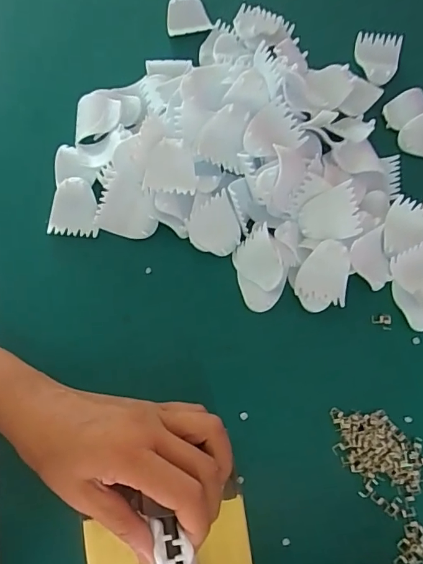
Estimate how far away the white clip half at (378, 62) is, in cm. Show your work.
Edge pixels: (379, 33), (379, 86)
Real size ≈ 4.8 cm
Apparent size = 86 − 33 = 53 px
Focal length ≈ 460 px
Depth = focal length × real size ÷ apparent size = 460 × 4.8 ÷ 53 = 41.7 cm
